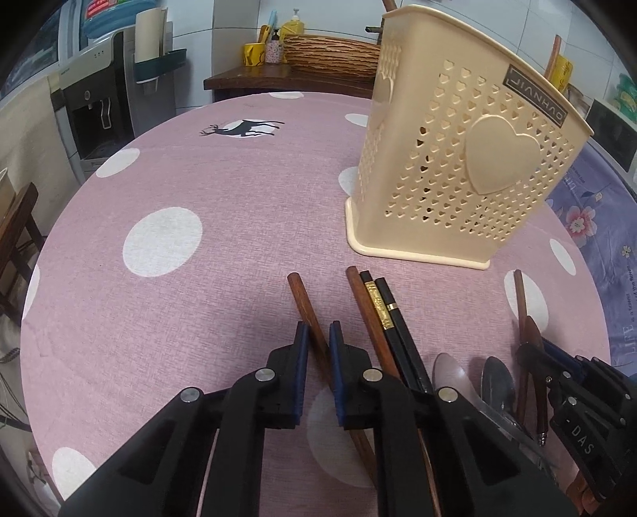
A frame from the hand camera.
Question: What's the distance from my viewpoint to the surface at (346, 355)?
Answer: Estimated at 8.9 cm.

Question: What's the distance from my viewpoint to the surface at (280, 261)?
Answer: Estimated at 15.7 cm.

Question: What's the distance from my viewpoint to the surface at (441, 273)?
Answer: Estimated at 16.9 cm.

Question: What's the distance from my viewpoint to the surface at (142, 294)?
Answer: Estimated at 12.7 cm.

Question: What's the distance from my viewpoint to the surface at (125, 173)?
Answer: Estimated at 20.0 cm.

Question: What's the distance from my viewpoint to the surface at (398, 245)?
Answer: Estimated at 16.3 cm.

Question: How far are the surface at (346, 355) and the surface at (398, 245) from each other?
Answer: I get 10.0 cm.

